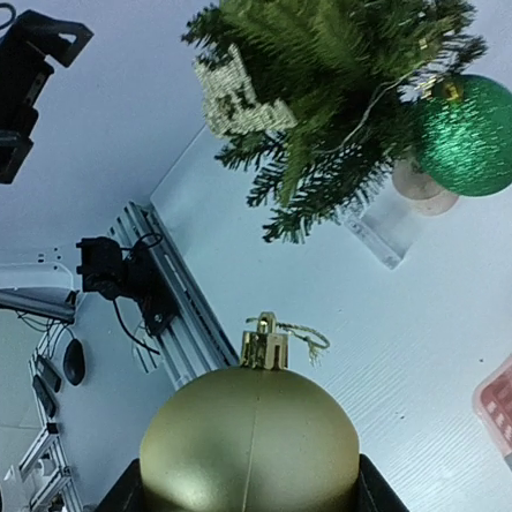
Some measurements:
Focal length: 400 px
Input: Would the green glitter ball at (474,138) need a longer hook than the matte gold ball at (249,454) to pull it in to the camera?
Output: Yes.
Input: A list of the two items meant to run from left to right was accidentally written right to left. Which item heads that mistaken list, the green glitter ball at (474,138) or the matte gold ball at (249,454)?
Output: The green glitter ball.
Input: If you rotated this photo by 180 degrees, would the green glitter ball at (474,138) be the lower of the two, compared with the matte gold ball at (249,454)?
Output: Yes.
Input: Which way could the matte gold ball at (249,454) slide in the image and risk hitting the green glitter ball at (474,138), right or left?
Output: Right.
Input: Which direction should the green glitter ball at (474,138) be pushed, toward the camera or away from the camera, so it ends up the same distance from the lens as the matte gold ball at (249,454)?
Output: Toward the camera.
